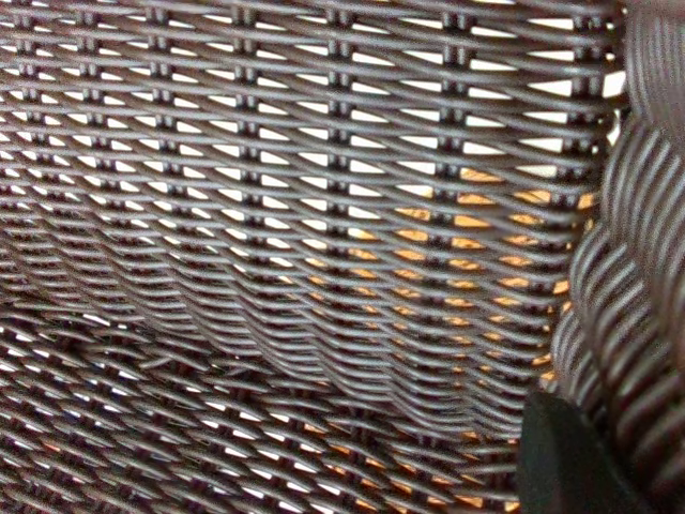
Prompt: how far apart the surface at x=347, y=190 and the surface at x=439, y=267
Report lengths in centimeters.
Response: 3.8

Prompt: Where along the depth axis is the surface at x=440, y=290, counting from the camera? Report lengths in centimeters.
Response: 20.5

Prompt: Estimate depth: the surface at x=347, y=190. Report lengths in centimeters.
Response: 20.5

